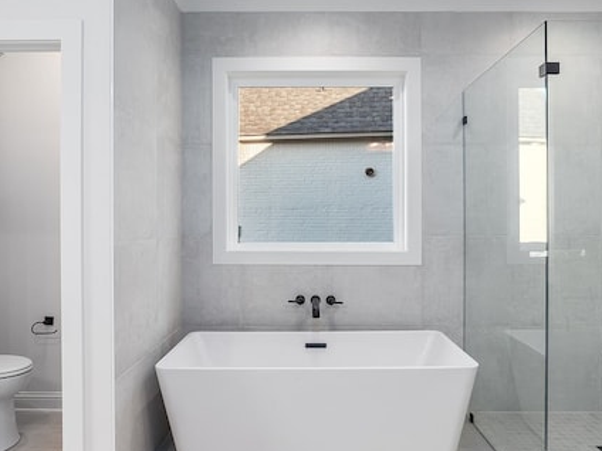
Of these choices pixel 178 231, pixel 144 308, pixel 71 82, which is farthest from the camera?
pixel 178 231

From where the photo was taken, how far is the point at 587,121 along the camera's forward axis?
91.9 inches

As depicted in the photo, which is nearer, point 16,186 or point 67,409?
point 67,409

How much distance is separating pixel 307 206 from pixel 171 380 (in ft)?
4.89

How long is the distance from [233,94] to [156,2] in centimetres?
82

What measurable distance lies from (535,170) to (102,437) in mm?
2154

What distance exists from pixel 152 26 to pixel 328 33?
3.64 ft

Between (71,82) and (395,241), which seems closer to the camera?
(71,82)

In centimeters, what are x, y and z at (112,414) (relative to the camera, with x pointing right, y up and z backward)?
(-77, -77, -222)

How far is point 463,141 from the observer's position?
331 centimetres

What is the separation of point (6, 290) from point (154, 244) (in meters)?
1.42

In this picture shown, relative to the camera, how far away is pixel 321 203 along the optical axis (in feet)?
11.5

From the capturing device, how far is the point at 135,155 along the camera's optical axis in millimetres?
2479

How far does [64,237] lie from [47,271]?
1.50 metres

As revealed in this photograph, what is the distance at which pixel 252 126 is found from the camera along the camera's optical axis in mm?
3538

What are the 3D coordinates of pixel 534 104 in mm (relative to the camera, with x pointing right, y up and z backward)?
(1016, 528, -2325)

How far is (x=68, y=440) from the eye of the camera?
2.20m

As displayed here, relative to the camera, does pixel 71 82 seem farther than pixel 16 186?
No

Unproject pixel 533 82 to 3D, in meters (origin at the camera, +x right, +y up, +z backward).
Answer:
(1.01, 0.62, -2.32)

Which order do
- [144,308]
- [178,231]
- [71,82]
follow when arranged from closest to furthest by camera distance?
[71,82]
[144,308]
[178,231]

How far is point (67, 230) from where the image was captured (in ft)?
7.26

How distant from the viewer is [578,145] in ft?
7.55

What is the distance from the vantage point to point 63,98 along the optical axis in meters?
2.22
